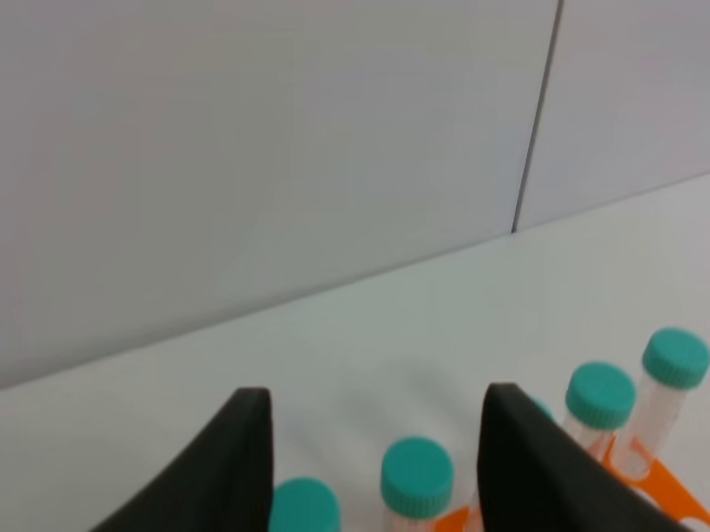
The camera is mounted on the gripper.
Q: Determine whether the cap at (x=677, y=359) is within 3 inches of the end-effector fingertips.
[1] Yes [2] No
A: 2
